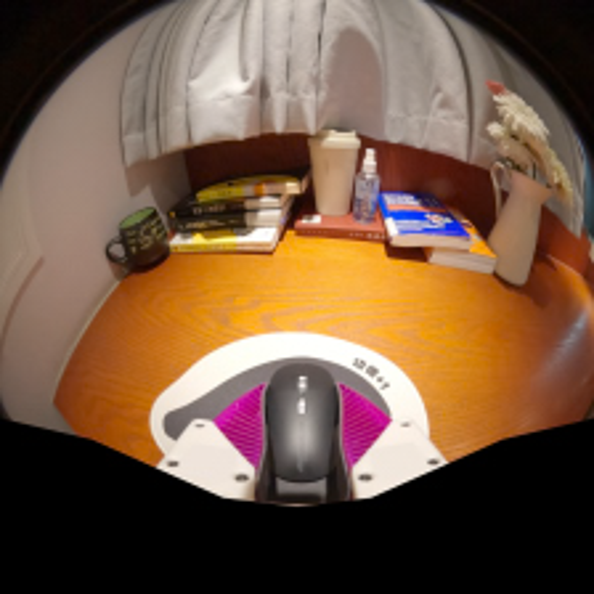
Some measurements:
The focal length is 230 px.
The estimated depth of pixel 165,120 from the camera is 24 cm.
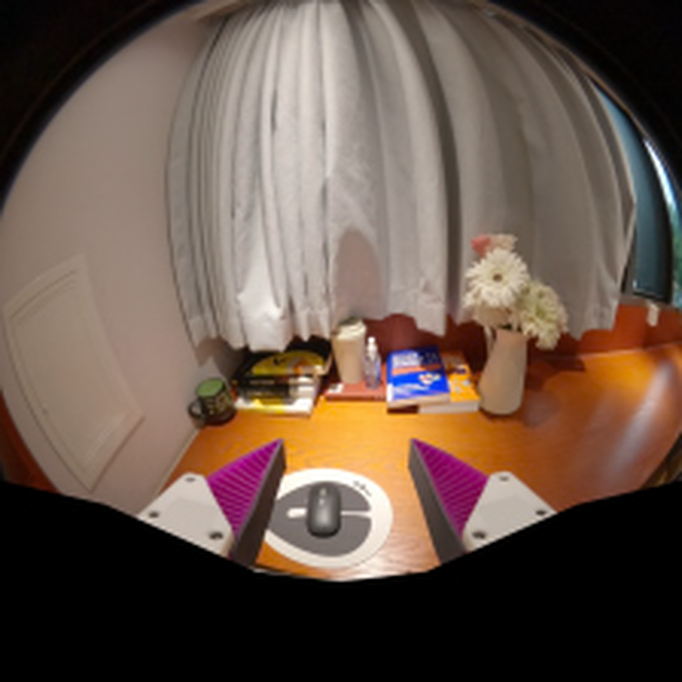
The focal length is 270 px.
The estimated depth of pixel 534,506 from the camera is 6 cm.
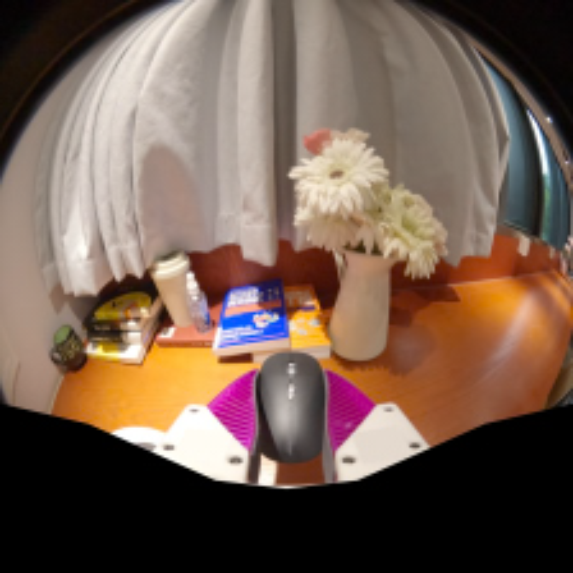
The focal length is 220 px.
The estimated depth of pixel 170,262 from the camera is 40 cm.
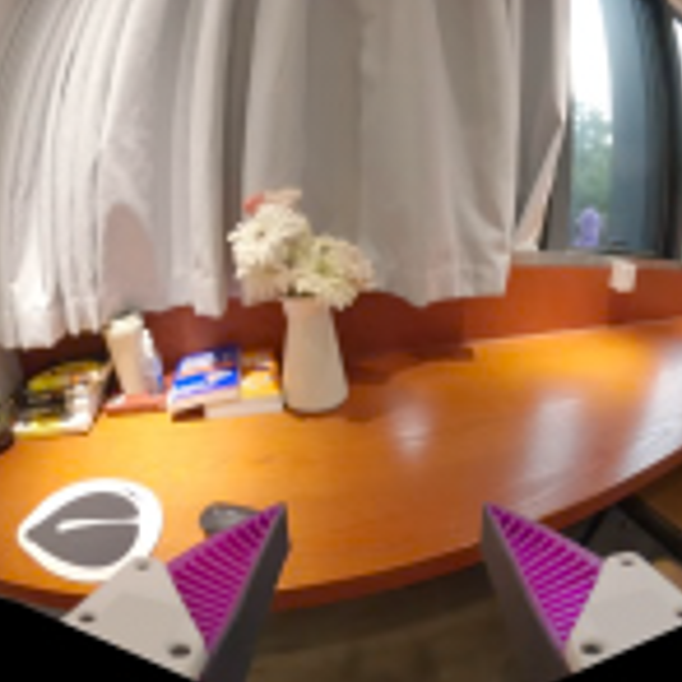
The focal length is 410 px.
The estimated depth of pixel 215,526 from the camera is 45 cm.
